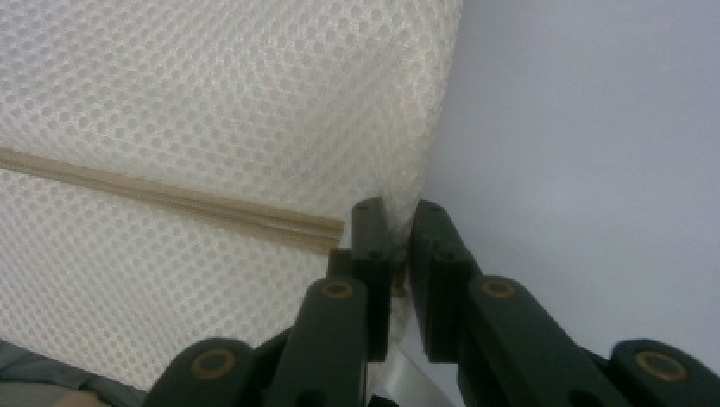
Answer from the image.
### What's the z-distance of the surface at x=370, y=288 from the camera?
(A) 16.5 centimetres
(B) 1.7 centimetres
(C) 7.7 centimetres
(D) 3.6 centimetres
(C)

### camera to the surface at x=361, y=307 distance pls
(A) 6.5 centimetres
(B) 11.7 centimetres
(A)

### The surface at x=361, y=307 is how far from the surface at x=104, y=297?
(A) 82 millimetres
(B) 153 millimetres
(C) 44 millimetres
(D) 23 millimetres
(B)

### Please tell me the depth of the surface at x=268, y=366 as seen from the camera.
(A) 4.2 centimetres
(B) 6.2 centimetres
(B)

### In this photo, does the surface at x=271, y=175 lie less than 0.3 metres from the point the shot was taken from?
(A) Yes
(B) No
(A)

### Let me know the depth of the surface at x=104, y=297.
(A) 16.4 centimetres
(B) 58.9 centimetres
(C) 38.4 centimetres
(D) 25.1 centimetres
(A)

